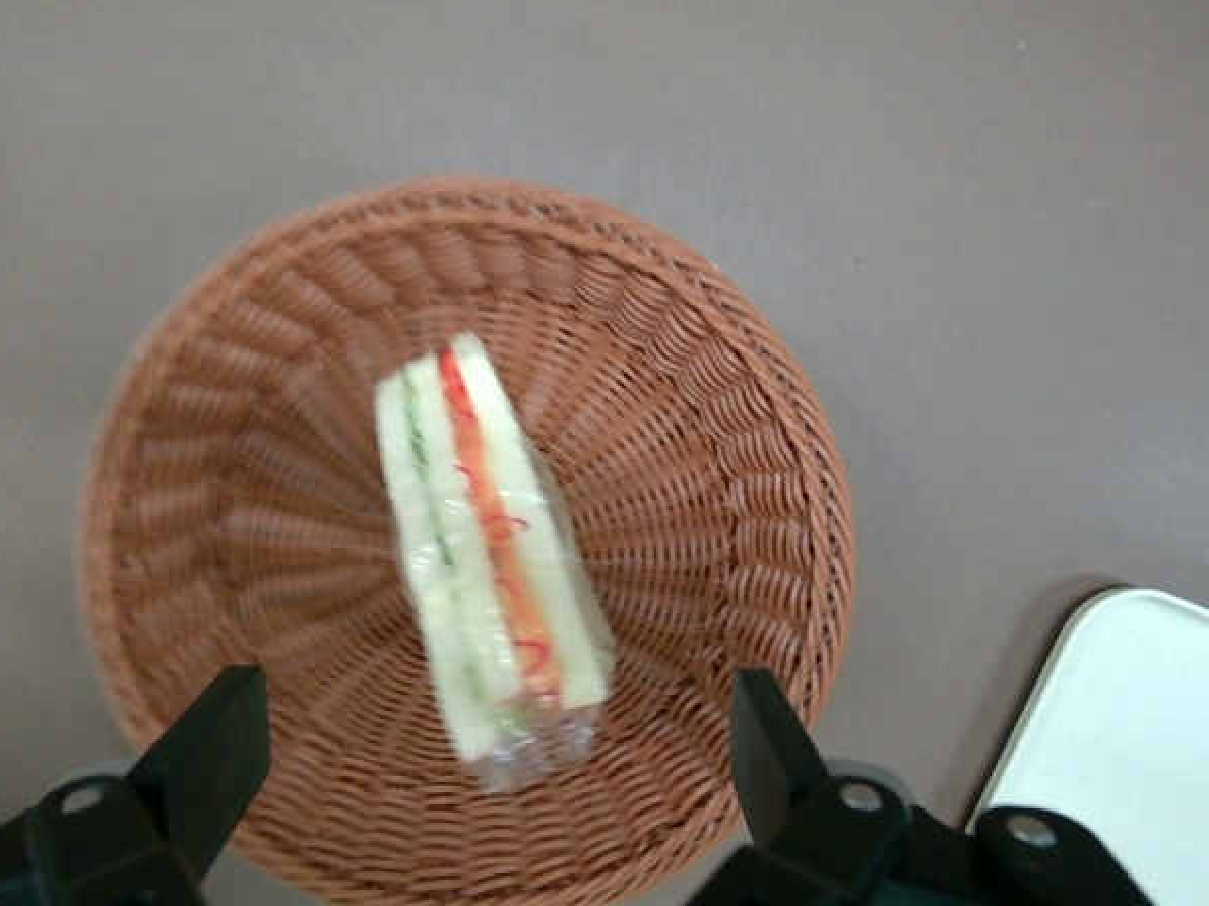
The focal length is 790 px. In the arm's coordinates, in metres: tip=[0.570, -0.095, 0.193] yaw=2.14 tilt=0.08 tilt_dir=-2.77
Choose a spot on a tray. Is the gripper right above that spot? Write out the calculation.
Tray: at (1128, 734)
Going straight down, the gripper lands at: (520, 571)
Error right in the picture ≈ 0.277 m
Error up in the picture ≈ -0.109 m
Picture right, in the arm's axes = (cos(yaw), sin(yaw)) = (cos(2.14), sin(2.14)) = (-0.539, 0.842)
Picture up, in the arm's axes = (-sin(yaw), cos(yaw)) = (-0.842, -0.539)
Move = error right · picture right + error up · picture up = 0.277 · (-0.539, 0.842) + (-0.109) · (-0.842, -0.539) = (-0.058, 0.292) m
Target = tip + move = (0.570, -0.095) + (-0.058, 0.292) = (0.512, 0.197) m
Distance to move = √((-0.058)² + 0.292²) = 0.298 m
Lined up (within 0.02 m)? 0.298 ≥ 0.02, so no
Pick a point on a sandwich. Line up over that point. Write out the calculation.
Sandwich: at (488, 543)
Going straight down, the gripper lands at: (520, 571)
Error right in the picture ≈ -0.011 m
Error up in the picture ≈ 0.007 m
Picture right, in the arm's axes = (cos(yaw), sin(yaw)) = (cos(2.14), sin(2.14)) = (-0.539, 0.842)
Picture up, in the arm's axes = (-sin(yaw), cos(yaw)) = (-0.842, -0.539)
Move = error right · picture right + error up · picture up = -0.011 · (-0.539, 0.842) + 0.007 · (-0.842, -0.539) = (0.000, -0.013) m
Target = tip + move = (0.570, -0.095) + (0.000, -0.013) = (0.570, -0.108) m
Distance to move = √(0.000² + (-0.013)²) = 0.013 m
Lined up before the move (within 0.02 m)? 0.013 < 0.02, so yes
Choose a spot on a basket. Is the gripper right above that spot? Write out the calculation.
Basket: at (175, 380)
Going straight down, the gripper lands at: (520, 571)
Error right in the picture ≈ -0.129 m
Error up in the picture ≈ 0.060 m
Picture right, in the arm's axes = (cos(yaw), sin(yaw)) = (cos(2.14), sin(2.14)) = (-0.539, 0.842)
Picture up, in the arm's axes = (-sin(yaw), cos(yaw)) = (-0.842, -0.539)
Move = error right · picture right + error up · picture up = -0.129 · (-0.539, 0.842) + 0.060 · (-0.842, -0.539) = (0.019, -0.141) m
Target = tip + move = (0.570, -0.095) + (0.019, -0.141) = (0.589, -0.236) m
Distance to move = √(0.019² + (-0.141)²) = 0.142 m
Lined up (within 0.02 m)? 0.142 ≥ 0.02, so no
